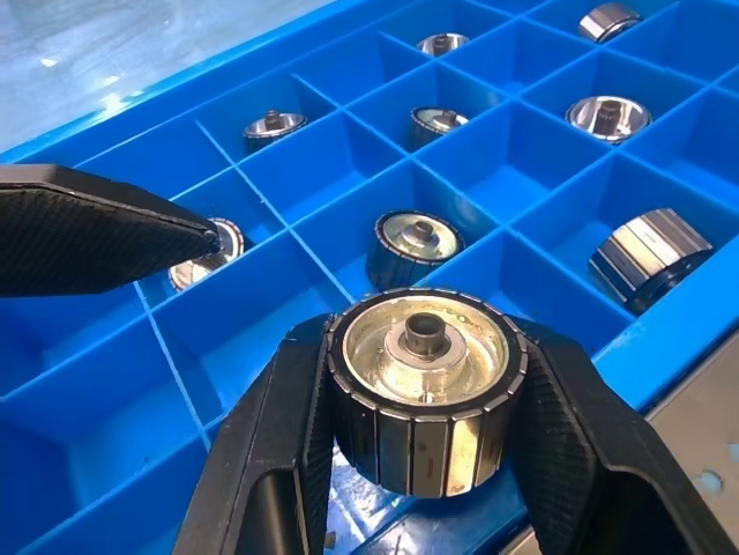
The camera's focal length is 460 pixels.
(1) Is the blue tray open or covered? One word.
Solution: Open
(2) What's the camera depth reading for the metal rollers @ x=422, y=386?
Solution: Approx. 74 millimetres
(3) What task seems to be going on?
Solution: Picking or placing metal parts
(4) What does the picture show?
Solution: Black gripper fingers hold a cylindrical metal part above a blue divided tray with similar parts in some of its compartments.
